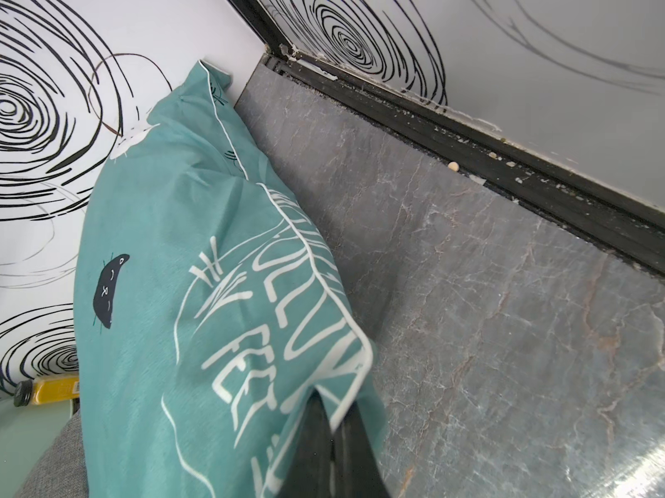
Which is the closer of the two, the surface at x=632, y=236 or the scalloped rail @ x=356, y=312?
I don't see a scalloped rail.

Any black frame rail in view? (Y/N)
Y

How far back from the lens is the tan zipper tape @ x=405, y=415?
I'd need a view that shows the tan zipper tape, and this one doesn't.

